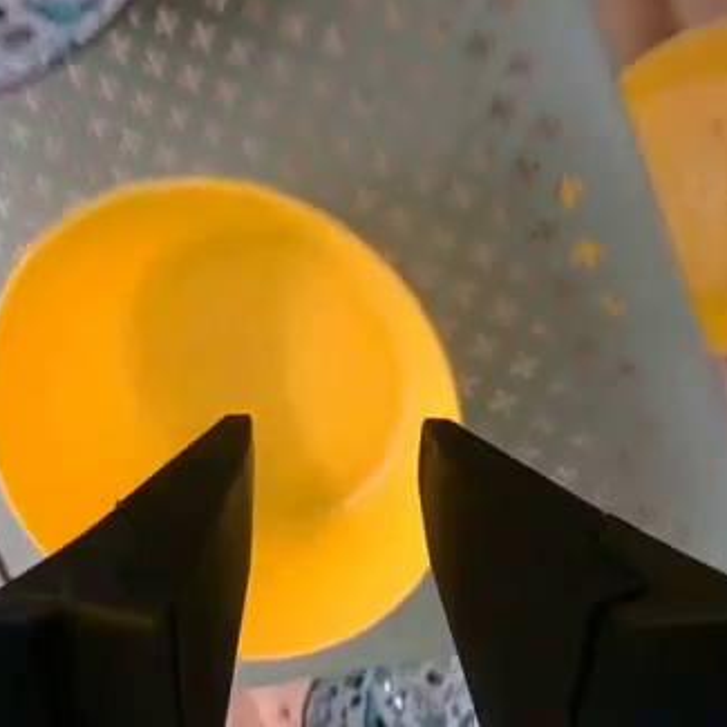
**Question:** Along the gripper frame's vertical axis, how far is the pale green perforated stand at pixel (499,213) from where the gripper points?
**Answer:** Move the gripper 0.021 m up.

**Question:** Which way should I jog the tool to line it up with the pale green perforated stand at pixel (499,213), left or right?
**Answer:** The answer is right.

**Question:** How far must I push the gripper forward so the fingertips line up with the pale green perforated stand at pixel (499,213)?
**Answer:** 0.084 m ahead.

